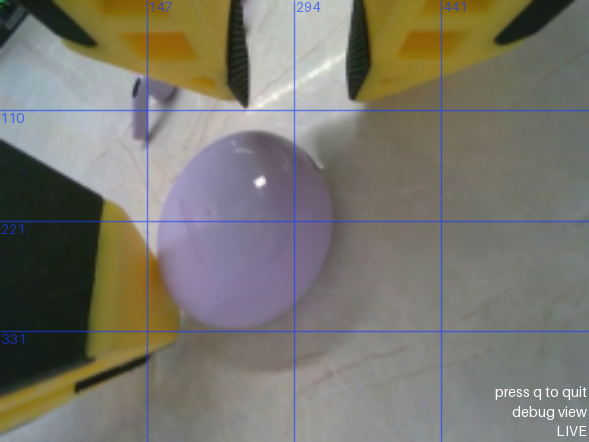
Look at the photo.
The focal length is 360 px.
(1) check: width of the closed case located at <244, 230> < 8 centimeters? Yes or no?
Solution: Yes.
